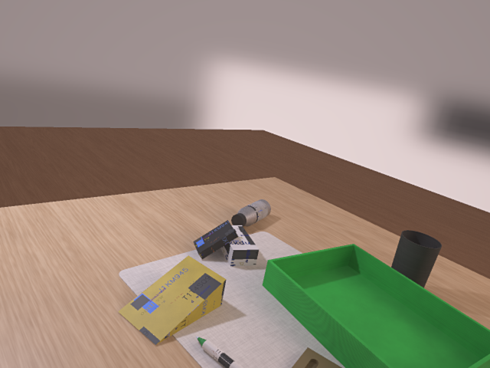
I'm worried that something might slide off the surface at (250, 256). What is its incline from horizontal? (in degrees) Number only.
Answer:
90
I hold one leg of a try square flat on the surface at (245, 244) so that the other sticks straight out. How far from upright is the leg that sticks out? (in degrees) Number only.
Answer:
0
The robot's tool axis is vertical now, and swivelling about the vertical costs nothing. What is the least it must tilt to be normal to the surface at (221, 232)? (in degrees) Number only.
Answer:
37
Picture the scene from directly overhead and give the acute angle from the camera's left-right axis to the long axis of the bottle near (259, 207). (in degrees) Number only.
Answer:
59
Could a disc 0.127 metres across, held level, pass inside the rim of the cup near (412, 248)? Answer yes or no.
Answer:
no
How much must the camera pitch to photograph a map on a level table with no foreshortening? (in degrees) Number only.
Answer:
72
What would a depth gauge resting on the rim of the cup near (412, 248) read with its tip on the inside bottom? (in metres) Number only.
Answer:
0.101
